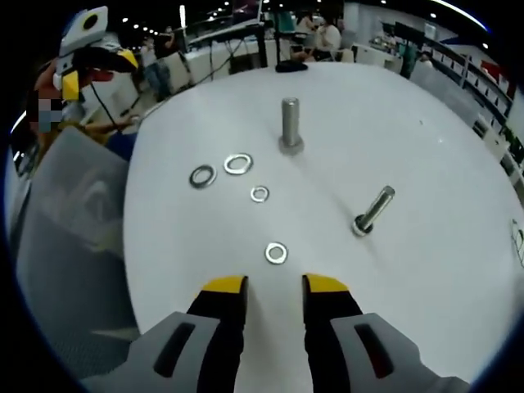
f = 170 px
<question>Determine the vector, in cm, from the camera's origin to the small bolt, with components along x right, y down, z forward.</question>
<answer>(7.7, 0.8, 11.0)</answer>
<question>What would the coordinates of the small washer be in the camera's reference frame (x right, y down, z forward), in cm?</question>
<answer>(0.6, 4.4, 13.6)</answer>
